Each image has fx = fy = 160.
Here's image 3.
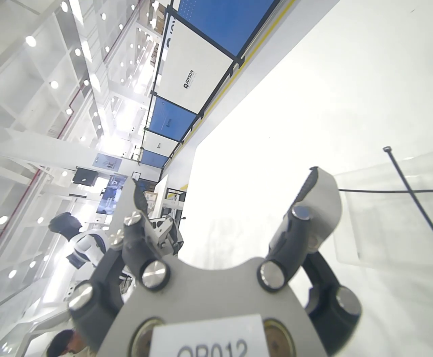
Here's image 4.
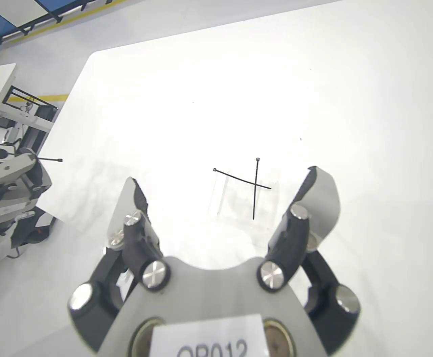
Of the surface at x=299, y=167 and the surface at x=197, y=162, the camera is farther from the surface at x=197, y=162.
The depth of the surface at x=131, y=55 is 49 centimeters.
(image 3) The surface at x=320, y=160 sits 24 centimeters from the camera.
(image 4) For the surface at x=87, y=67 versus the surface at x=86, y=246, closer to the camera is the surface at x=87, y=67.
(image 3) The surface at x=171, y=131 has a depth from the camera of 398 centimeters.
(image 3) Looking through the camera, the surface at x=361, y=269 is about 17 centimeters away.
